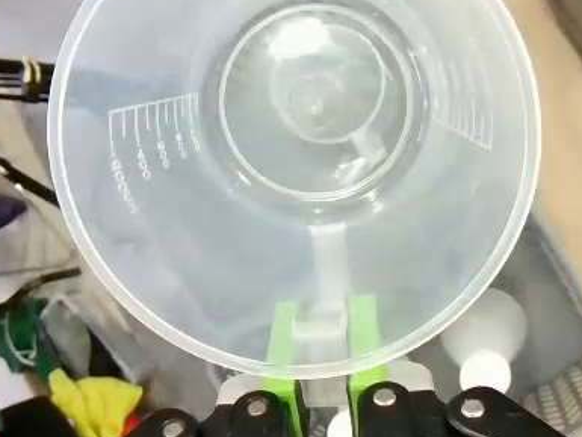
pixel [11, 37] depth - 71.8 in.
pixel [82, 369] compared to pixel [549, 165], nearer - Pixel [549, 165].
pixel [513, 422] observed depth - 3.7 in.
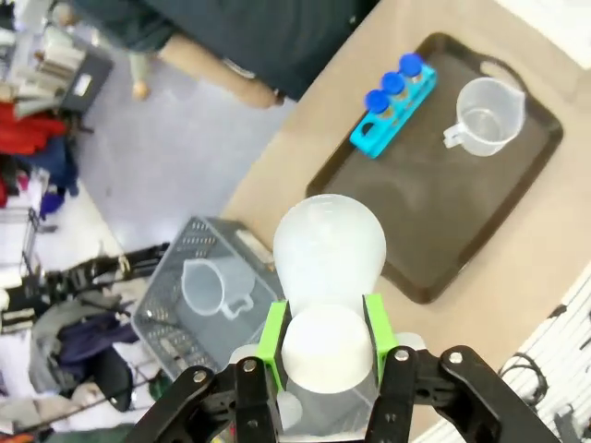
the translucent white conical flask located at [330, 241] depth - 7.4 in.
pixel [45, 389] compared to pixel [367, 143], nearer - Pixel [367, 143].
pixel [32, 270] observed depth - 110.2 in.
